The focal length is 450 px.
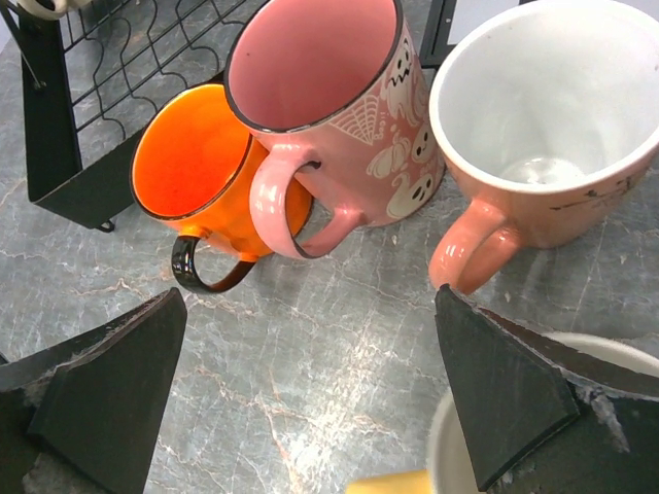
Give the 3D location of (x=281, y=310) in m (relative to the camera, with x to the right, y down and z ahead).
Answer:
(-0.032, 0.041, 0.291)

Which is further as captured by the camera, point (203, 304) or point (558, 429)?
point (203, 304)

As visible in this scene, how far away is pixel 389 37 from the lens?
0.21 metres

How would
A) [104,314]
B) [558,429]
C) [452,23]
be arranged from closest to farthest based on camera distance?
[558,429] → [452,23] → [104,314]

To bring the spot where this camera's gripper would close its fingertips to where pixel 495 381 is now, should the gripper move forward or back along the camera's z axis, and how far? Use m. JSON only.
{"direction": "back", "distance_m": 0.047}

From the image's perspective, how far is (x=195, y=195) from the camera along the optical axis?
0.972ft

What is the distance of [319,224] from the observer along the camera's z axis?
301 millimetres

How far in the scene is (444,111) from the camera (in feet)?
0.59

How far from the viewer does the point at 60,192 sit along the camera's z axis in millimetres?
308

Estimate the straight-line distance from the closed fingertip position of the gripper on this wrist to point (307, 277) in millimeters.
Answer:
143

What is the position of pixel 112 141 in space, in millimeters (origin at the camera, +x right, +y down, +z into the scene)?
(-208, -101, 419)

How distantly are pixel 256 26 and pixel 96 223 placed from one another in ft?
0.73

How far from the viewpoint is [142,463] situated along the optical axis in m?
0.11

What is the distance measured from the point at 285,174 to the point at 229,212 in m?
0.06

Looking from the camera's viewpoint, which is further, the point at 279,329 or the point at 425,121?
the point at 279,329

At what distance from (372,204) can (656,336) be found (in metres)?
0.15

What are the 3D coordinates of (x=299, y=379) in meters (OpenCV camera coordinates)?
(-0.019, 0.081, 0.271)

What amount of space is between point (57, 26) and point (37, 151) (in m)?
0.23

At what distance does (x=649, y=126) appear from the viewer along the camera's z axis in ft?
0.54

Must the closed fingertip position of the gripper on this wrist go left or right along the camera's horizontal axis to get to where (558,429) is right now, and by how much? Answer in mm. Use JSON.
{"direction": "right", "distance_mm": 46}

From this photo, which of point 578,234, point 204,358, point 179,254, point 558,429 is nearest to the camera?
point 558,429

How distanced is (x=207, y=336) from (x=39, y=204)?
0.499 feet

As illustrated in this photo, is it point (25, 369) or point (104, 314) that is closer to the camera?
point (25, 369)

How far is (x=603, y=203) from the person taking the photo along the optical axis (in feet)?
0.54

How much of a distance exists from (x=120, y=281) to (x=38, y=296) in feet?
0.33

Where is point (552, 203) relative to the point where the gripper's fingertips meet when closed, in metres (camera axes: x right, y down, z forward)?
(0.085, -0.033, 0.008)

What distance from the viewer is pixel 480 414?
4.37 inches
